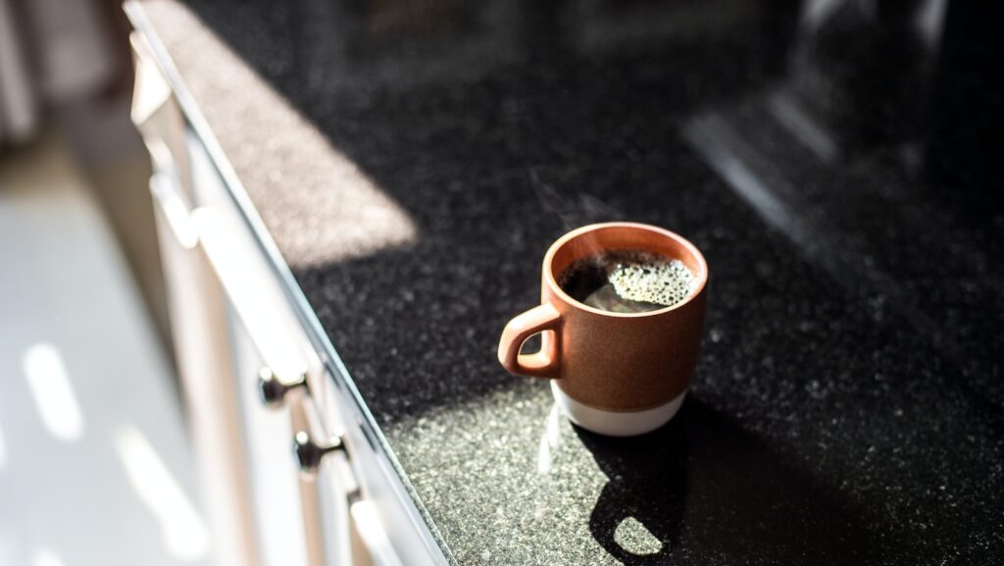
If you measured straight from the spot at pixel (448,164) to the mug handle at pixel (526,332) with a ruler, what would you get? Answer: Best guess: 30.4 cm.
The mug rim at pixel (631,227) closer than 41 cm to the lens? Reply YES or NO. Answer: NO.
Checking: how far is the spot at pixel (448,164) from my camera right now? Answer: The camera is 113.4 cm from the spot at pixel (448,164).
